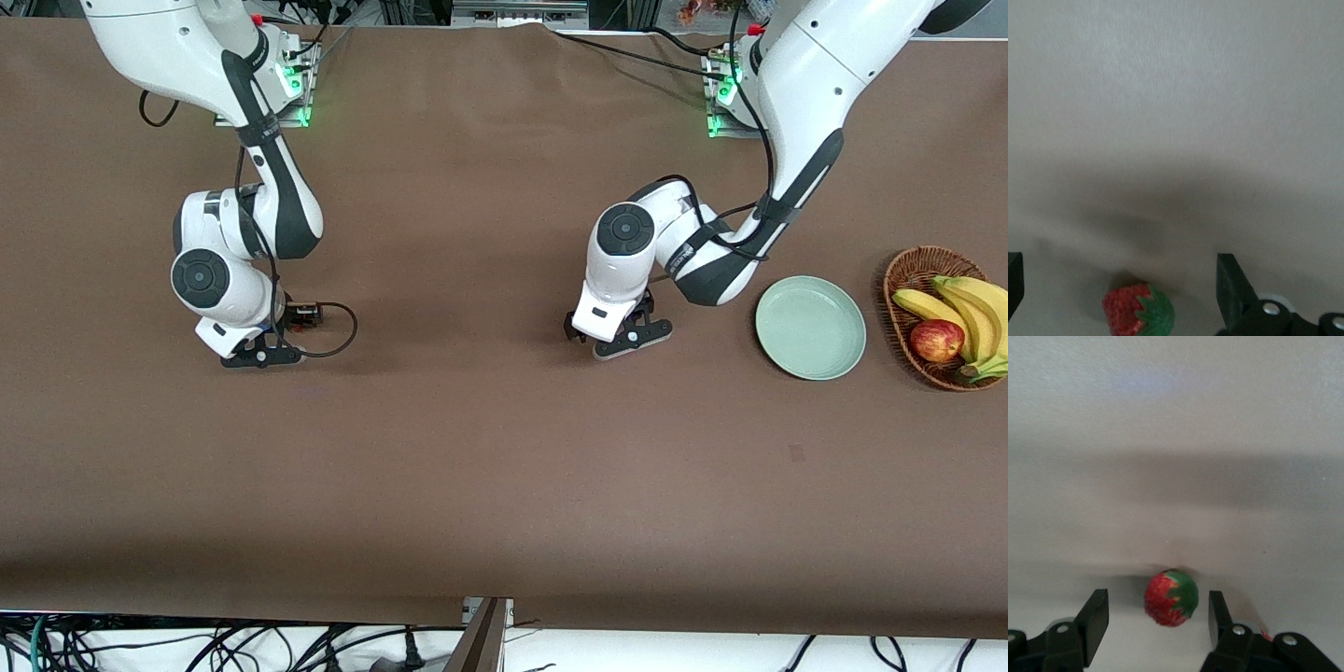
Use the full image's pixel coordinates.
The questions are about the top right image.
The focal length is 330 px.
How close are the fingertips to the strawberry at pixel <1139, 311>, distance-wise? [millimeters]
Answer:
24
